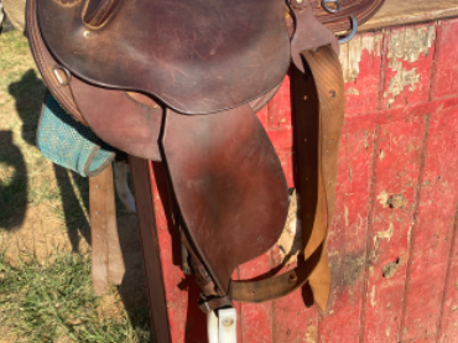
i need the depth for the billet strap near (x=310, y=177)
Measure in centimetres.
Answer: I'd say 112.9 centimetres.
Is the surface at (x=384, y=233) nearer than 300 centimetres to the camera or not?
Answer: Yes
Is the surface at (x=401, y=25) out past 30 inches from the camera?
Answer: Yes
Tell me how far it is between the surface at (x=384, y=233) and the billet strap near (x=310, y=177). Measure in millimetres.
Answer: Straight line: 266 millimetres.
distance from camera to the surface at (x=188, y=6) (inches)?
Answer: Roughly 38.8 inches.
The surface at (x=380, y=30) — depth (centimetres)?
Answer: I'd estimate 112.1 centimetres.
